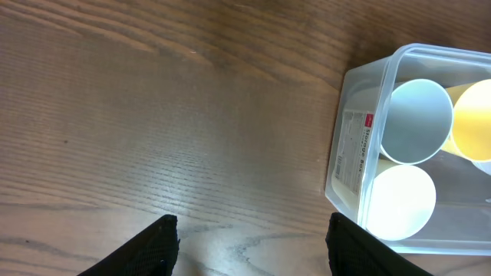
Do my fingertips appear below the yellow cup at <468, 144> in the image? Yes.
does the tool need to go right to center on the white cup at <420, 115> Yes
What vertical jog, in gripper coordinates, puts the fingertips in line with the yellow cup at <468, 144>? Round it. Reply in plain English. The up/down move of the end effector in its own frame that lines it up with the yellow cup at <468, 144> is 4 centimeters down.
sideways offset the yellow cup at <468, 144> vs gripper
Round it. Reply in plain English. The TCP must translate sideways to align with the yellow cup at <468, 144>, by 21 centimeters right.
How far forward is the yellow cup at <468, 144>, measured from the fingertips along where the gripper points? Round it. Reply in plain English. The forward distance from the fingertips along the gripper's axis to the yellow cup at <468, 144> is 14 centimeters.
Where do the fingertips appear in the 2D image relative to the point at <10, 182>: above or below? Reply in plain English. The fingertips appear below the point at <10, 182> in the 2D image.
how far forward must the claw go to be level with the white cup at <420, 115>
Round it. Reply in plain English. Along the tool axis, the white cup at <420, 115> sits beyond the tool tip by 16 centimeters.
